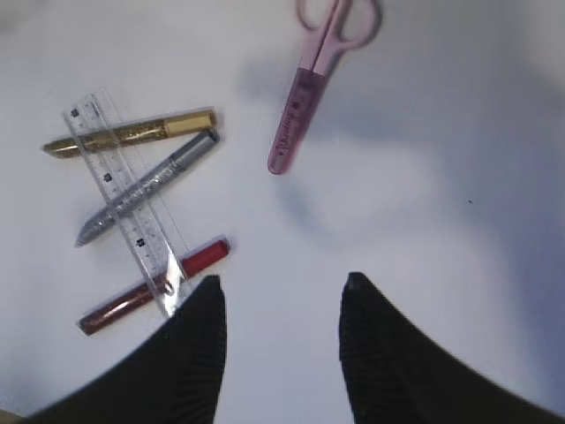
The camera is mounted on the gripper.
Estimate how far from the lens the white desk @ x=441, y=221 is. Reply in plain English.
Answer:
Measured from the camera, the white desk @ x=441, y=221 is 26.6 cm away.
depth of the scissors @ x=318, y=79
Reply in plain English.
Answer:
By my estimate, the scissors @ x=318, y=79 are 27.2 cm from the camera.
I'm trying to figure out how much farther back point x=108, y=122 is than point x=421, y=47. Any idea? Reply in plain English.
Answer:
The depth of point x=108, y=122 exceeds that of point x=421, y=47 by 5.0 cm.
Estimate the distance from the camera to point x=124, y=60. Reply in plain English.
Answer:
The camera is separated from point x=124, y=60 by 30.6 cm.
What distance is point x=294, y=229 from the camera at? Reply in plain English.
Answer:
Point x=294, y=229 appears at a camera distance of 28.8 cm.
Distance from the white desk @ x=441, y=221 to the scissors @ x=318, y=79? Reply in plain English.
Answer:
The white desk @ x=441, y=221 lies at a distance from the scissors @ x=318, y=79 of about 11.6 cm.
